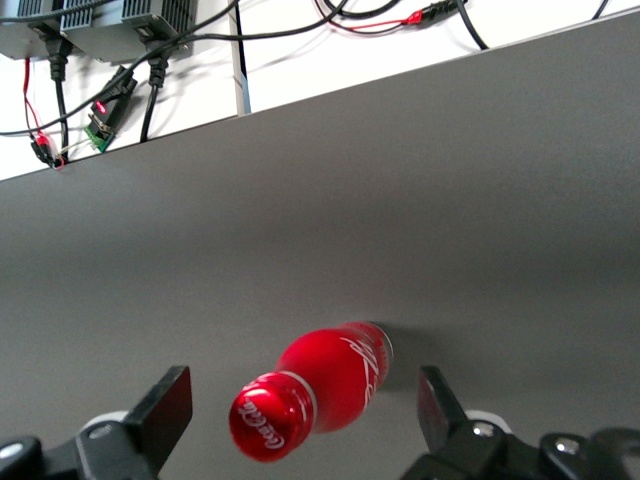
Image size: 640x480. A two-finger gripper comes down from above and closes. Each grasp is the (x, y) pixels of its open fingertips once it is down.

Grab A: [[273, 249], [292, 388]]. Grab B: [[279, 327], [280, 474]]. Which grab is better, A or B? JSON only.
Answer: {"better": "B", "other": "finger_hits_object"}

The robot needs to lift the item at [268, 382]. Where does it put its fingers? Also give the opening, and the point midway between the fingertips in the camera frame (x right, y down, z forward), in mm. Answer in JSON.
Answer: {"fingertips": [[278, 337], [342, 448]], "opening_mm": 49, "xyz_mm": [-6, 60, 154]}

